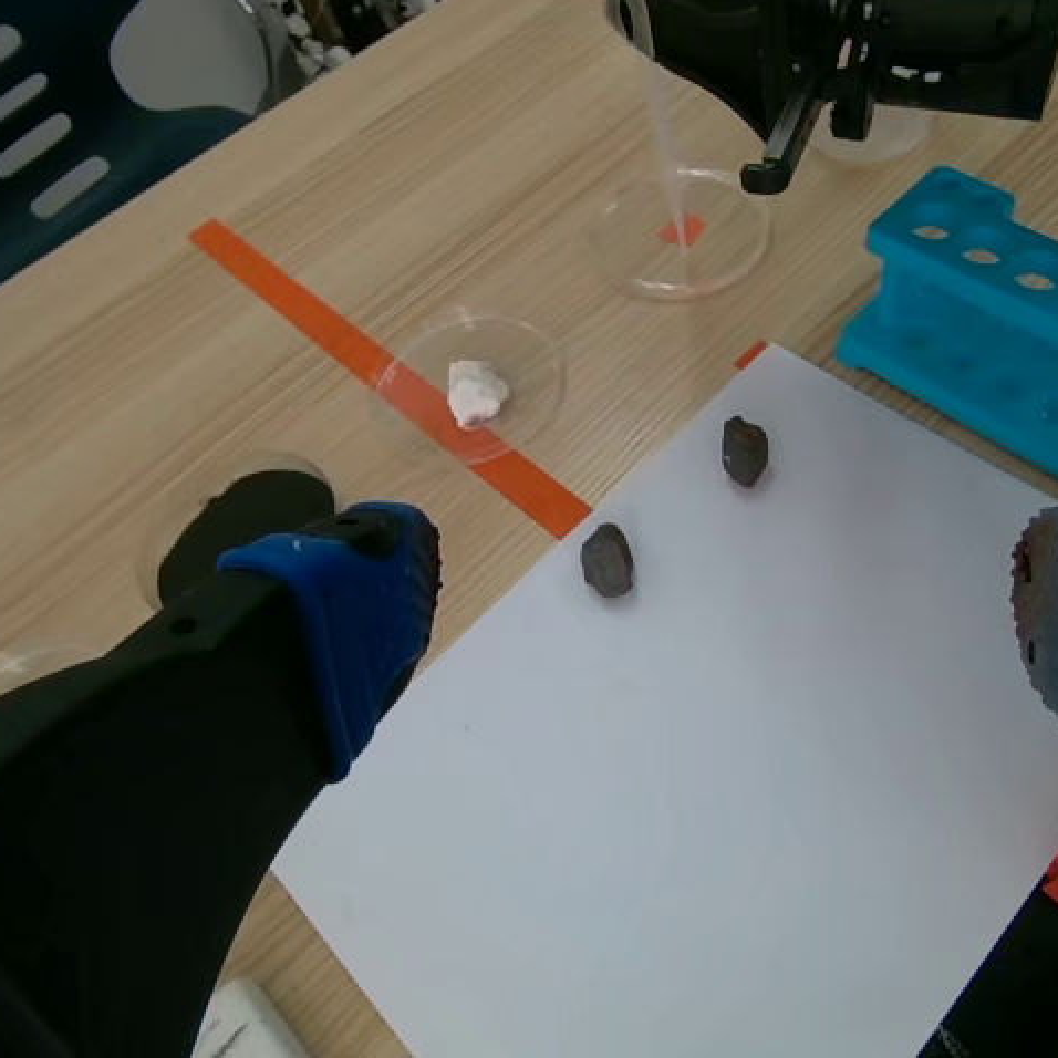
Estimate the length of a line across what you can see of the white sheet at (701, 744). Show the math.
Actual span ≈ 21.0 cm
Edge pixels: (532, 570), (951, 1002)
Span in the image = sqrt((951 - 532)^2 + (1002 - 570)^2) = 602 px
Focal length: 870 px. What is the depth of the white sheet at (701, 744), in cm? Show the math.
Depth = focal length * actual span / span in the image = 870 * 21.0 / 602 = 30.3 cm
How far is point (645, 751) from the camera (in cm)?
31.1
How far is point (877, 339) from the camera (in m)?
0.37
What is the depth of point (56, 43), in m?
0.95
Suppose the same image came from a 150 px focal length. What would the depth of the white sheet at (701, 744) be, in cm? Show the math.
Depth = focal length * actual span / span in the image = 150 * 21.0 / 602 = 5.2 cm
